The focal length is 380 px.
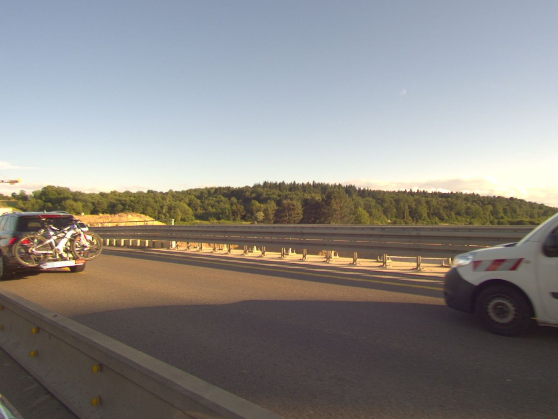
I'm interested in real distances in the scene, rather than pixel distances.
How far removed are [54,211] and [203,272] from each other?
395 cm

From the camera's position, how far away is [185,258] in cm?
1490

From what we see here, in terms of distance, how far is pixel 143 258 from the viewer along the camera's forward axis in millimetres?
15276

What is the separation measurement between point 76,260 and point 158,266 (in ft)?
13.6

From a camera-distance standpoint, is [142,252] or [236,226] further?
[142,252]

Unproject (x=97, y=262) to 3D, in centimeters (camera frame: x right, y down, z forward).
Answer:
(-401, 115, 866)

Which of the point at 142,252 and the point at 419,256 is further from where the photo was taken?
the point at 142,252

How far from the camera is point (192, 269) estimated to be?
460 inches

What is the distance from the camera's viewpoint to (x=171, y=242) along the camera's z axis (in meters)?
17.9

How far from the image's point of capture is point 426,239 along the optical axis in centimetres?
940

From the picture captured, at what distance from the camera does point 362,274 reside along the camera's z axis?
9798mm

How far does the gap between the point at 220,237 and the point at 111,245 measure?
6.59 meters

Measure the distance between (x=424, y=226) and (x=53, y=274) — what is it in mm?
9016

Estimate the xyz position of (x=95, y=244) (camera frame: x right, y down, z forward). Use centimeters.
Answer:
(-424, 80, 907)

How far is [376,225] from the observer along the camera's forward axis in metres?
11.8

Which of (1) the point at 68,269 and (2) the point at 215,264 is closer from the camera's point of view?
(1) the point at 68,269

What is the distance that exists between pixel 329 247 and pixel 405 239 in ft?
8.23

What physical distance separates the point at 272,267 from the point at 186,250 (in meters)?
7.85

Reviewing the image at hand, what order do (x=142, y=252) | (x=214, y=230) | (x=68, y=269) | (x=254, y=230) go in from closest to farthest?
(x=68, y=269) → (x=254, y=230) → (x=214, y=230) → (x=142, y=252)

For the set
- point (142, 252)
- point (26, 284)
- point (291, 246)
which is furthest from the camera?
point (142, 252)

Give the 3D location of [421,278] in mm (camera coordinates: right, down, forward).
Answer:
(3406, 1591, 8874)

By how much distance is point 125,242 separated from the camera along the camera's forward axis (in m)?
9.38

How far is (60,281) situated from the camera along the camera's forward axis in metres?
9.68
